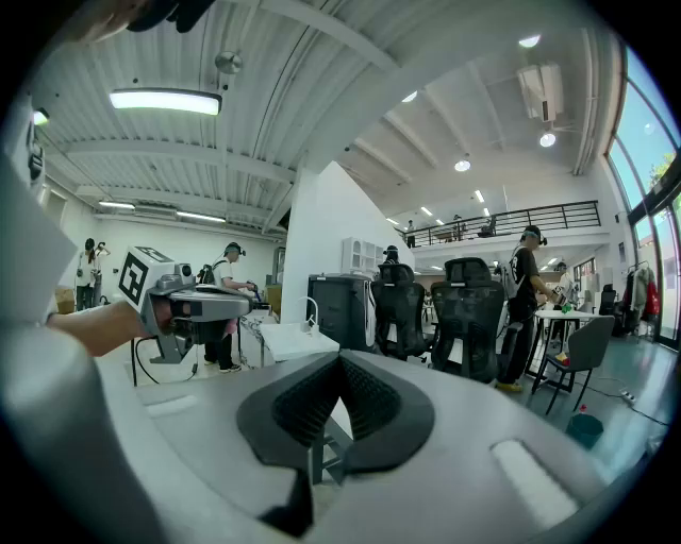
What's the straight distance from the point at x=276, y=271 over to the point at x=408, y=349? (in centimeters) Roughly 288.8 cm.
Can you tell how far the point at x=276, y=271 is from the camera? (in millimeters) Approximately 3249 mm.
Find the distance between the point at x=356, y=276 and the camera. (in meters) I'd estimate 1.639 m.
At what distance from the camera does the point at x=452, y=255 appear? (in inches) I'd say 187.2 in.
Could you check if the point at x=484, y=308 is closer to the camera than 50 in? Yes.
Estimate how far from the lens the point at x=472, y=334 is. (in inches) Approximately 31.6 in.
